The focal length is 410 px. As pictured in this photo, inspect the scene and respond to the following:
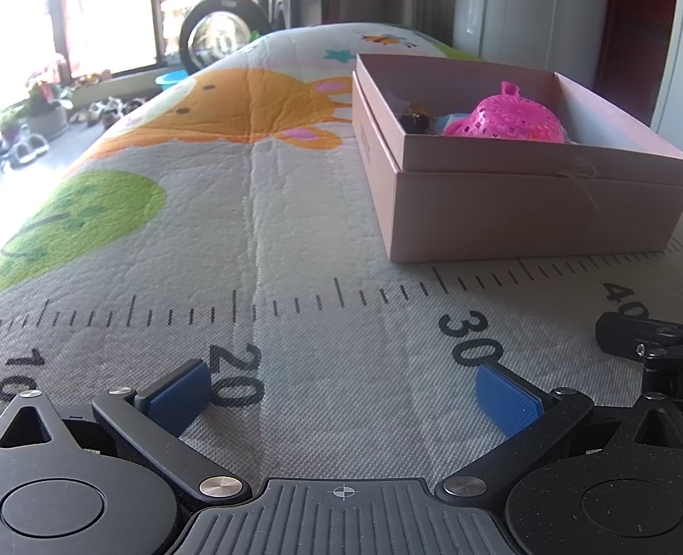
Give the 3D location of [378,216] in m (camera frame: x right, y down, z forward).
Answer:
(0.021, -0.034, 0.233)

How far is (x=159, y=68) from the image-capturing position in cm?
212.8

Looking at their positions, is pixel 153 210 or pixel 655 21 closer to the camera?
pixel 153 210

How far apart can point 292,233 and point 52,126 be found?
2.46m

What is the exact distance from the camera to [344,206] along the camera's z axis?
9.79 inches

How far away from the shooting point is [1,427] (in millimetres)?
66

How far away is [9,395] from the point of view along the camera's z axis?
0.430ft

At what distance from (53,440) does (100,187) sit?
25.2 centimetres

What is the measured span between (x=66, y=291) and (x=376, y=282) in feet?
0.53

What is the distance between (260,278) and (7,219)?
167.4cm

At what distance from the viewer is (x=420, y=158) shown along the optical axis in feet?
0.57

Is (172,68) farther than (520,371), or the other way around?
(172,68)

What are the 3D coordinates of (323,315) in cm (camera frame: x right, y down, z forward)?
(-0.8, 1.7, 18.1)

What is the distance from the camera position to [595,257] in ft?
0.70

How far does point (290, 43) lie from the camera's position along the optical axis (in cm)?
51.4

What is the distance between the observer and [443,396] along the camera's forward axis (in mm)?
149

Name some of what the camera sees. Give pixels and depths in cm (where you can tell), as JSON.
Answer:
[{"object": "pink cardboard box", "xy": [535, 211], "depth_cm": 19.0}, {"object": "pink mesh strainer", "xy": [516, 120]}, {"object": "mat", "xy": [286, 234], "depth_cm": 22.7}]
